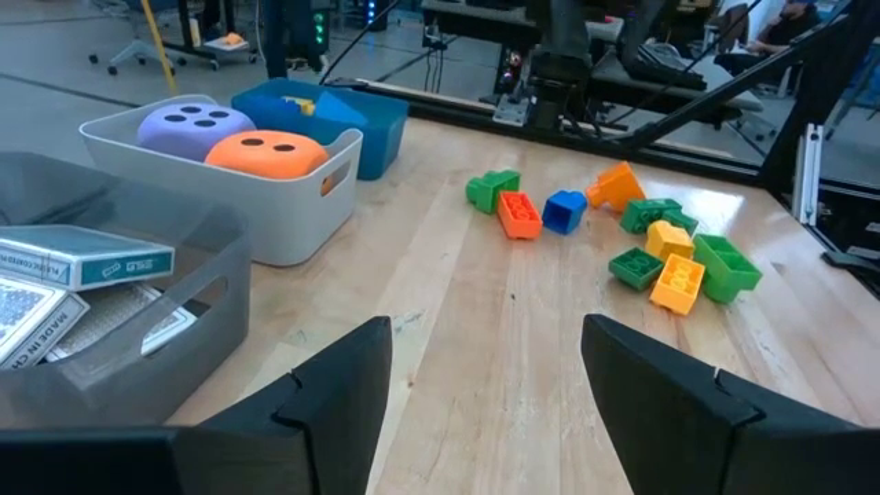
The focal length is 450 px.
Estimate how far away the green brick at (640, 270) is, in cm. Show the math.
True size ≈ 4.0 cm
Edge pixels: (616, 257), (656, 279)
Size in pixels = √((656 - 616)² + (279 - 257)²) = 46 px
Distance = focal length × true size / size in pixels = 450 × 4.0 / 46 = 39.1 cm
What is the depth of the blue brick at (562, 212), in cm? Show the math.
True size ≈ 4.9 cm
Edge pixels: (554, 231), (572, 191)
Size in pixels = √((572 - 554)² + (231 - 191)²) = 44 px
Distance = focal length × true size / size in pixels = 450 × 4.9 / 44 = 50.1 cm
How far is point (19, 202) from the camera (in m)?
0.319
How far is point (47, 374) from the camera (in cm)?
17.6
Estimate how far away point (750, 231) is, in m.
0.549
